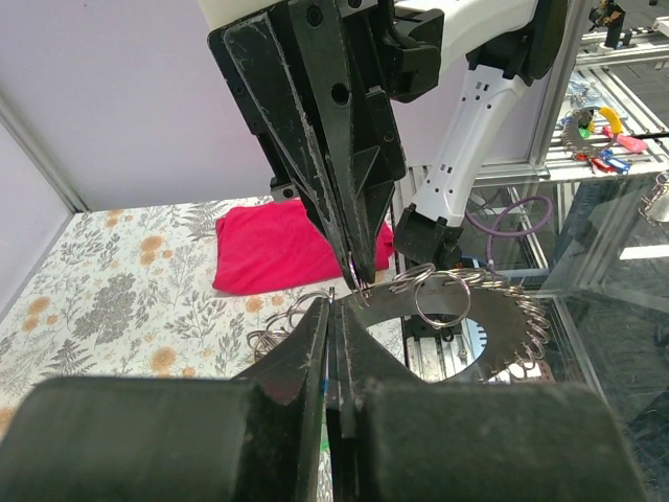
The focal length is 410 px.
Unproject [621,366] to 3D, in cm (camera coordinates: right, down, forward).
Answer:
(70.1, 27.1, 99.0)

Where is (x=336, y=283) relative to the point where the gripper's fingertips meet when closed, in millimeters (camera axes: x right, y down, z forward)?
(2, 27, 531)

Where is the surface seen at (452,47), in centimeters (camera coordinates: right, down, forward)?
(10.0, -18.3, 35.2)

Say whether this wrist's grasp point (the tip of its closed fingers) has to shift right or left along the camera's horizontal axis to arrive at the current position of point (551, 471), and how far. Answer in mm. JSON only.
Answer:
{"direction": "right", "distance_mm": 19}

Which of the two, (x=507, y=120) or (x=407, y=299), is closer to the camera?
(x=407, y=299)

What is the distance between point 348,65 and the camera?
17.4cm

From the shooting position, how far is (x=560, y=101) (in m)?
0.738

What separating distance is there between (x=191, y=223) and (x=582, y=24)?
784mm

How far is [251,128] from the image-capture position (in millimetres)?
205

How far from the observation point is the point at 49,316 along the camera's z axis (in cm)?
71.0

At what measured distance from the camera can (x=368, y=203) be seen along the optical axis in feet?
0.693

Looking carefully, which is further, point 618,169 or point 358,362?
point 618,169

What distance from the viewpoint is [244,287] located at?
68.7 centimetres

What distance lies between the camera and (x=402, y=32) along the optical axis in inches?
11.48

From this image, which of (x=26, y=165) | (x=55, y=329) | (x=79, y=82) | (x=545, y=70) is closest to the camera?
(x=545, y=70)

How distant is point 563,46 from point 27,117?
1.004 metres

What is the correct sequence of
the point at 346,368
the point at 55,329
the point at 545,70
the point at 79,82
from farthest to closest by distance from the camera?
the point at 79,82
the point at 55,329
the point at 545,70
the point at 346,368

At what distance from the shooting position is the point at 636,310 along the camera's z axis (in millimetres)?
998

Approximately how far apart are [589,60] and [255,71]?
1240 mm

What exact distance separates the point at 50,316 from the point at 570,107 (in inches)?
46.35

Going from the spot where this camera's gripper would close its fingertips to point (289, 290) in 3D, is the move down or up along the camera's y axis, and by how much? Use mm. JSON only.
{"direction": "down", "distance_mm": 38}

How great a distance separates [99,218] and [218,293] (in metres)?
0.402

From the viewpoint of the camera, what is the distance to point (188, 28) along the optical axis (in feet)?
2.208

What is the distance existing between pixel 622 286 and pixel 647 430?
1.101 feet

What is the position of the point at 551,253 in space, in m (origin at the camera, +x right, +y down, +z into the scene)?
(0.655, -0.009, 1.234)

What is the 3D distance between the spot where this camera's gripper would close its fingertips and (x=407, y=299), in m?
0.046

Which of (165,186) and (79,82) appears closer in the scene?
(79,82)
